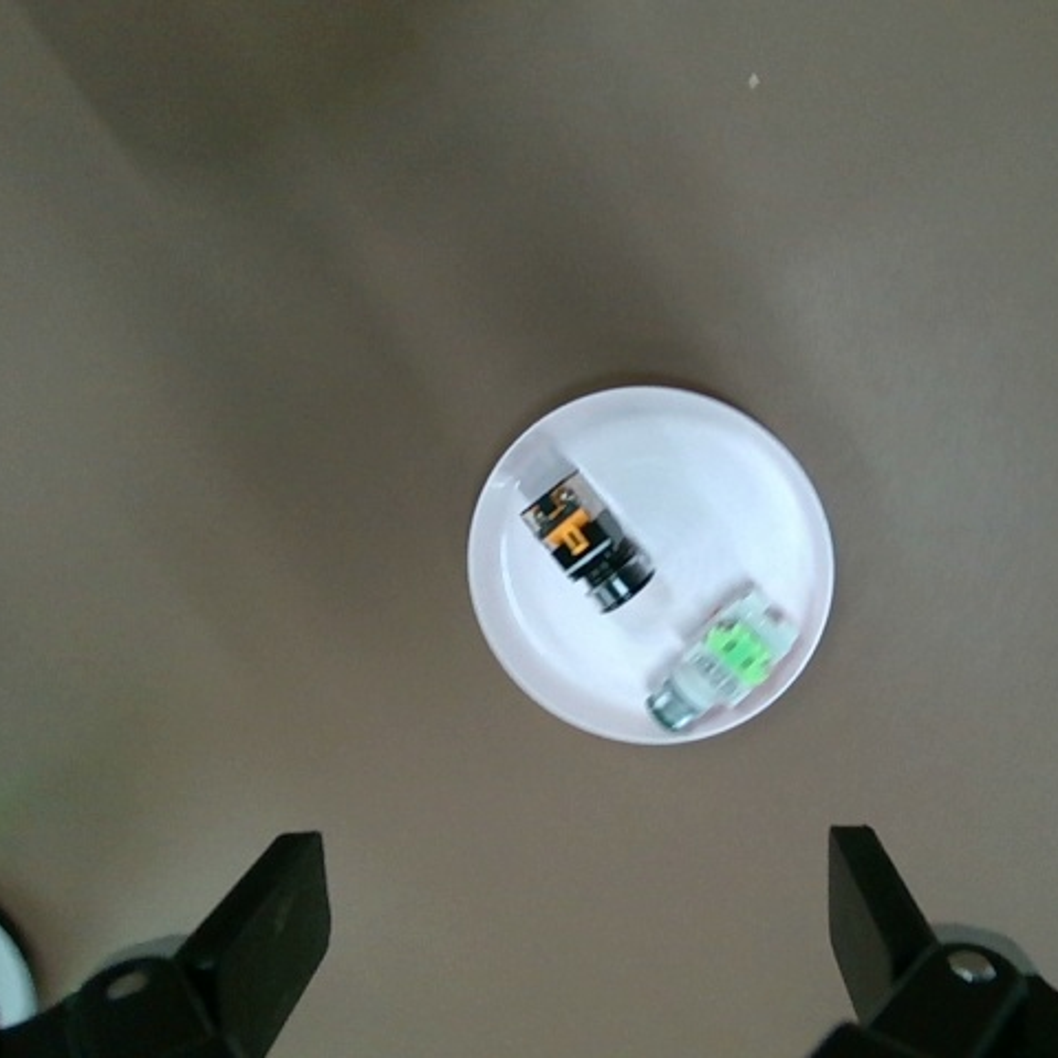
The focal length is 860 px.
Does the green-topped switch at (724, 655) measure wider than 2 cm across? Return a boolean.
true

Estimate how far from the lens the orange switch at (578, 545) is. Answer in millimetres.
Maybe 409 mm.

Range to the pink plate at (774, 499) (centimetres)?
About 41.9 cm.

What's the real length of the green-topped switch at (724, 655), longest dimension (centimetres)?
My estimate is 8.1 cm.

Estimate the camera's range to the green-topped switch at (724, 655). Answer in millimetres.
I'd say 421 mm.

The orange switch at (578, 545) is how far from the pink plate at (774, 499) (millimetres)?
Best guess: 99 mm.

